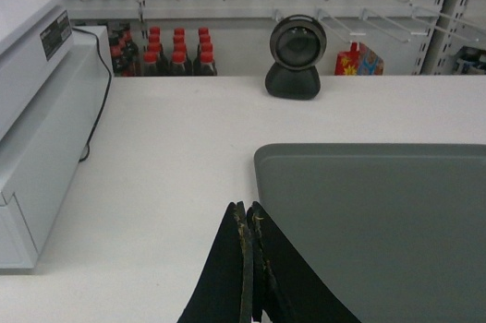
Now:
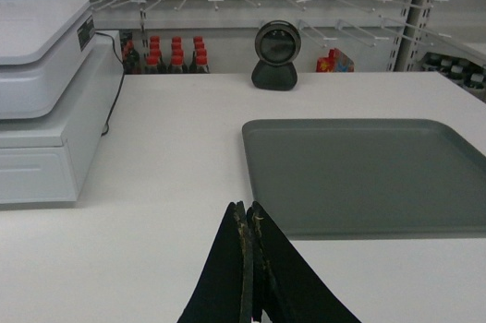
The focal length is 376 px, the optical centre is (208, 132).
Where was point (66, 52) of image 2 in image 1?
[23, 65]
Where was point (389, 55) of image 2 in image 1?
[418, 49]
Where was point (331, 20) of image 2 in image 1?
[354, 10]
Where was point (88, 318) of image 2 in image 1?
out of view
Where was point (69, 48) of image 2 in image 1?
[28, 59]
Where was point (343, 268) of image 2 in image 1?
out of view
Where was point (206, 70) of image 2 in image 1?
[212, 68]
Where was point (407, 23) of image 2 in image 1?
[441, 13]
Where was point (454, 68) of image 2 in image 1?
out of view
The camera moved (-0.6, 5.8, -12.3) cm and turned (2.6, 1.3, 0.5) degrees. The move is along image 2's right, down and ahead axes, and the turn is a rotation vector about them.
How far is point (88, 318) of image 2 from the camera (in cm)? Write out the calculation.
In image 1: out of view, so can't triangulate
Depth ≈ 33.9 cm
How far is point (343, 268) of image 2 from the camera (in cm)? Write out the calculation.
In image 1: out of view, so can't triangulate
Depth ≈ 39.0 cm
